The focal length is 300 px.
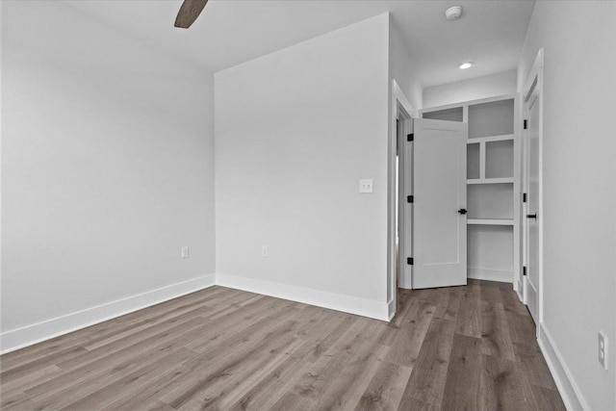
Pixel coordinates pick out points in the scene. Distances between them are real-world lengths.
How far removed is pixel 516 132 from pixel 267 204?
295 cm

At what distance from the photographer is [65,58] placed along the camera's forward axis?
2377mm

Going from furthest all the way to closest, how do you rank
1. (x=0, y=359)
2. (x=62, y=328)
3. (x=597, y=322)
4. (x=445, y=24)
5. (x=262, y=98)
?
(x=262, y=98) > (x=445, y=24) > (x=62, y=328) > (x=0, y=359) > (x=597, y=322)

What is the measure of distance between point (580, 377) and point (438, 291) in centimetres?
201

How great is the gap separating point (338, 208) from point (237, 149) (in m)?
1.48

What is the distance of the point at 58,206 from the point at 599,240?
10.9ft

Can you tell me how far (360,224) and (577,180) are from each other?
1553 mm

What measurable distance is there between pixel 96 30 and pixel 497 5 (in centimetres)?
341

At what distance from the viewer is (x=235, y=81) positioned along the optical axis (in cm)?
355

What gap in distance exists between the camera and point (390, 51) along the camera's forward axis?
2.63 meters

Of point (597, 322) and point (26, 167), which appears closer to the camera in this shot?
point (597, 322)

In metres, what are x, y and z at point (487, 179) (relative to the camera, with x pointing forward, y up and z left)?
(3.57, 0.31, -2.15)

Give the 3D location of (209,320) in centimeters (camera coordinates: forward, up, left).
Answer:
(260, -100, 86)

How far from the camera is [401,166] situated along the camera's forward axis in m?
3.54

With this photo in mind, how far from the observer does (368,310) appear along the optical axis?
2.66 meters

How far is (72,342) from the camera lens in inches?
86.8

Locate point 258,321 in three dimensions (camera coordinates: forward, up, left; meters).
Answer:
(2.54, -0.99, 0.42)

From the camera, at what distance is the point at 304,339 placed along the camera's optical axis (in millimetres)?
2221

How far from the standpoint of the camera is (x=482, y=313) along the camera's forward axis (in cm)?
270

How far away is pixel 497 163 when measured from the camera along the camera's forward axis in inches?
149

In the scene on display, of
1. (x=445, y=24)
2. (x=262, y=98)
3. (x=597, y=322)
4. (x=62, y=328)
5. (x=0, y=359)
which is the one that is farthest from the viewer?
(x=262, y=98)

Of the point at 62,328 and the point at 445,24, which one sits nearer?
the point at 62,328
